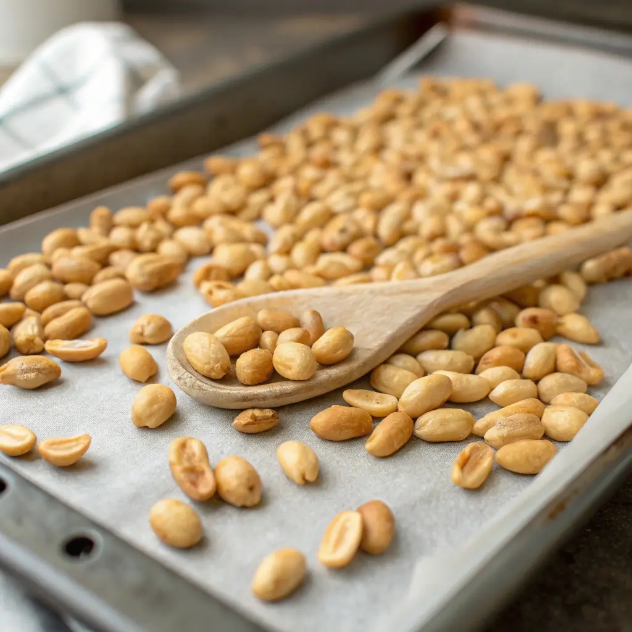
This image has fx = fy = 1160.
Prompt: What would the golden brown peanut @ (506, 412) measure tip to tip (inches)? Answer in a sentence.
Response: It comes to about 0.7 inches.

Prompt: How much is the width of the roasted peanut @ (341, 423) (inches)? Answer in a sentence.
Response: That'd be about 0.3 inches.

Prompt: Quick question, how long is the roasted peanut @ (341, 423) (inches)? Tell me briefly.
Response: around 0.6 inches

Prompt: How far apart are the golden brown peanut @ (506, 412) and the roasted peanut @ (341, 423) in real space, point to point (inches)? Answer in a sentence.
Response: They're about 1.6 inches apart.

